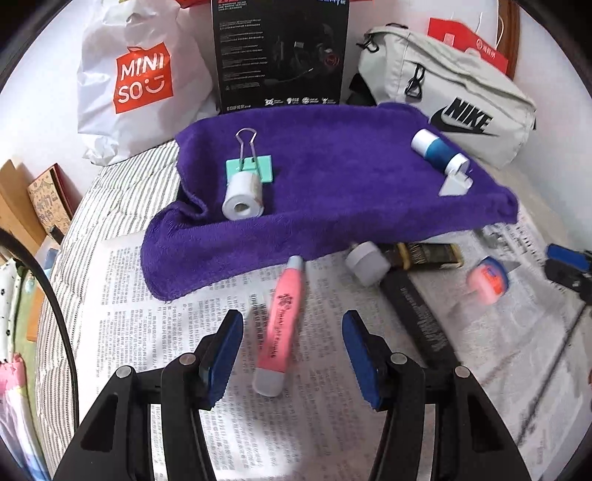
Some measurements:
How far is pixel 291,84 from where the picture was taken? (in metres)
0.297 metres
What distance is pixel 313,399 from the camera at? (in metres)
0.106 metres
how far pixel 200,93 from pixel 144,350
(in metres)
0.344 metres
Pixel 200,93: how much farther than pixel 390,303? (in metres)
0.119 metres
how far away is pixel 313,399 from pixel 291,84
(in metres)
0.410 metres
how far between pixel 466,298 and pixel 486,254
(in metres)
0.070 metres
